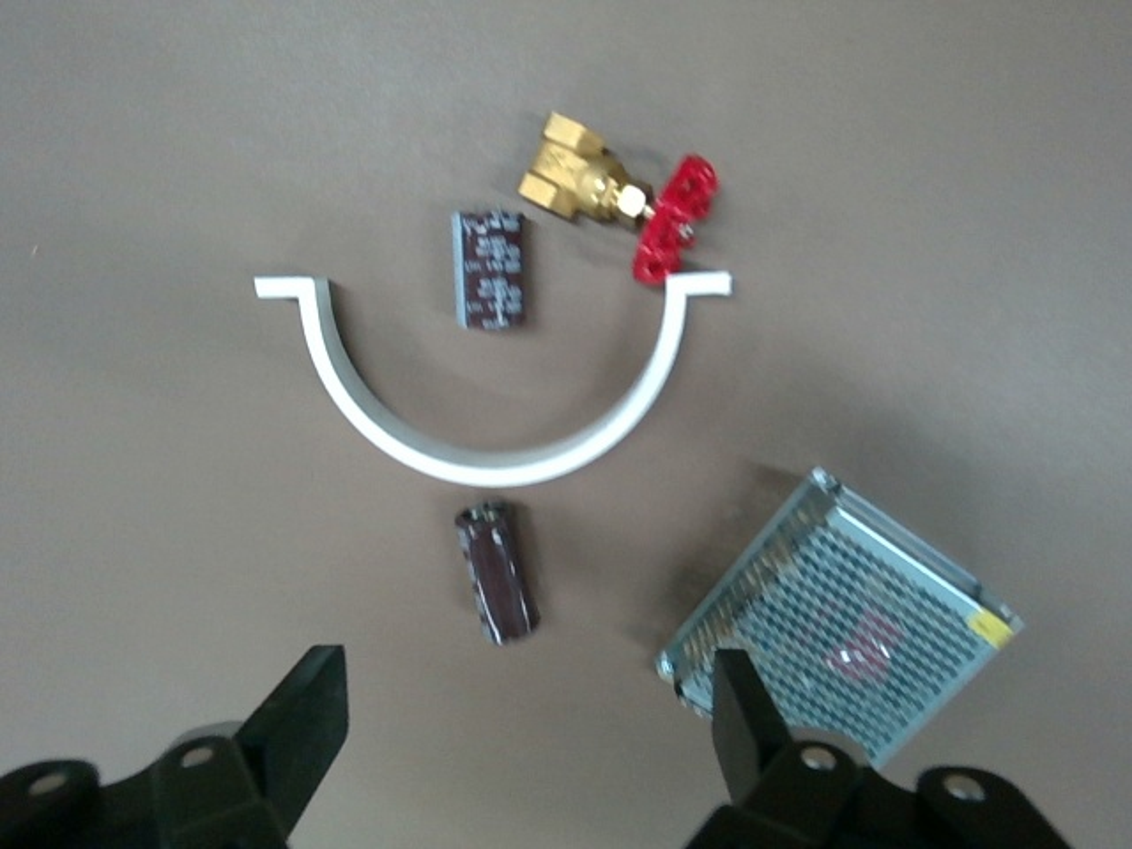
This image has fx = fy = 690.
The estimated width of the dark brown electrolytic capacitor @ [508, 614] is 2.4 cm.
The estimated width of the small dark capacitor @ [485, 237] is 2.7 cm.
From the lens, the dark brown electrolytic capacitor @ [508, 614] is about 32.0 cm away.
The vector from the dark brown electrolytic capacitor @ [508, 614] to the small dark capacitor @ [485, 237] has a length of 17.0 cm.
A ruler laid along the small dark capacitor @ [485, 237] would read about 4.6 cm.
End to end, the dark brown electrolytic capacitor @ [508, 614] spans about 6.6 cm.
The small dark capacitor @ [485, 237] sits 27.3 cm from the camera.
